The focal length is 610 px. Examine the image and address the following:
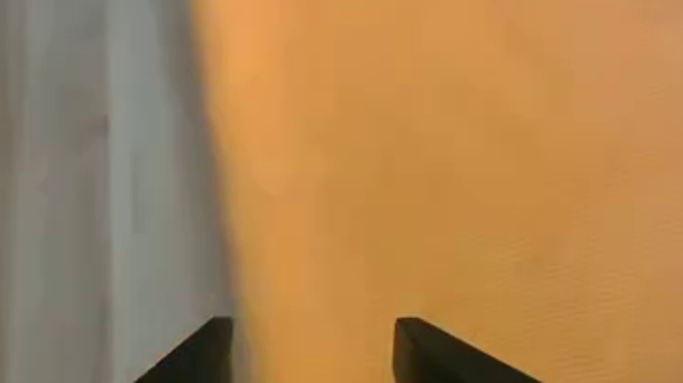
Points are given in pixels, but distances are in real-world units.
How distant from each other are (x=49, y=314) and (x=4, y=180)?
0.069 m

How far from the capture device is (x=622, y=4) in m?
0.230

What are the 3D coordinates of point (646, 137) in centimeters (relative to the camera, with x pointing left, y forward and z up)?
(-9.6, 20.7, 1.7)

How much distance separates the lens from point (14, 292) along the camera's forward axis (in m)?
0.221

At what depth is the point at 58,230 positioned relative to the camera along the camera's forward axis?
0.754ft

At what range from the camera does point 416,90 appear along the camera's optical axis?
229 mm

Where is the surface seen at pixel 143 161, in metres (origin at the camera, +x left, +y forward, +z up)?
(0.079, 0.237, 0.012)

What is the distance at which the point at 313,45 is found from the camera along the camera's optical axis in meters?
0.246

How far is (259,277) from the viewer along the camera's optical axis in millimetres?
206

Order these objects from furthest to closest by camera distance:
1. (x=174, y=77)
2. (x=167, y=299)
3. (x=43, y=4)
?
1. (x=43, y=4)
2. (x=174, y=77)
3. (x=167, y=299)

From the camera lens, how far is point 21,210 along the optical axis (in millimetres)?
237

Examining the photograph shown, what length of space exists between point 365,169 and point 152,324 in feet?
0.305

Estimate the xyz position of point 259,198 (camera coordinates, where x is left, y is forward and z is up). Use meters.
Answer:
(0.030, 0.220, -0.003)

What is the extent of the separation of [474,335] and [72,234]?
15.4cm

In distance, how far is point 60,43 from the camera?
274 millimetres

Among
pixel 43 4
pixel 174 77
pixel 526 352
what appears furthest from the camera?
pixel 43 4

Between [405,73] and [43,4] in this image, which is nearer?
[405,73]

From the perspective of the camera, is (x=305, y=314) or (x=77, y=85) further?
(x=77, y=85)

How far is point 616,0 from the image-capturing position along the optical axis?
231 millimetres

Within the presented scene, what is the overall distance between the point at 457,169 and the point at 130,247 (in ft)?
0.399

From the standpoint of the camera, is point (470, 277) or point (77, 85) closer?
point (470, 277)

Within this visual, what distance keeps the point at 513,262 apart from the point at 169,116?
0.143 meters

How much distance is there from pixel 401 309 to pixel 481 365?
0.108 metres
